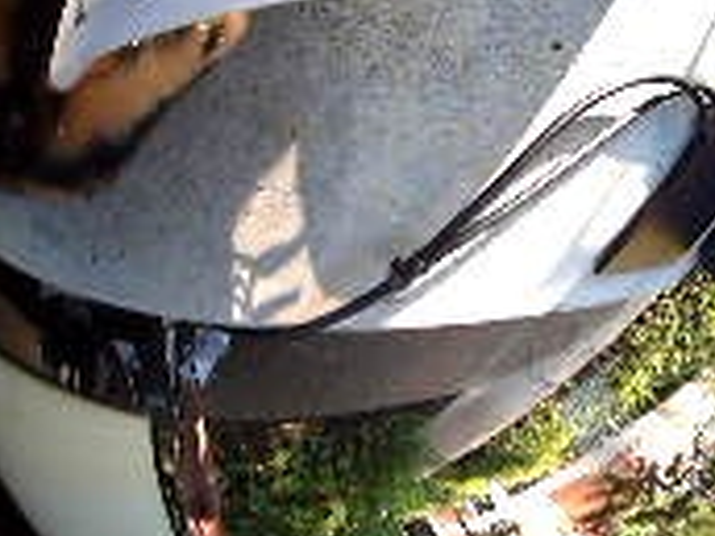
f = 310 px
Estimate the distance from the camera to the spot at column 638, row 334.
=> About 3.145 metres
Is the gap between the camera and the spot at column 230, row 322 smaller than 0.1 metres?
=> No
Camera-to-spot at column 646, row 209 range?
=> About 0.182 metres
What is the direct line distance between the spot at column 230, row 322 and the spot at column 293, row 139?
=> About 0.107 metres
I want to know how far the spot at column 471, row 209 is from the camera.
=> About 0.126 metres
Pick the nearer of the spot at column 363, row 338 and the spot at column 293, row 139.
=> The spot at column 293, row 139
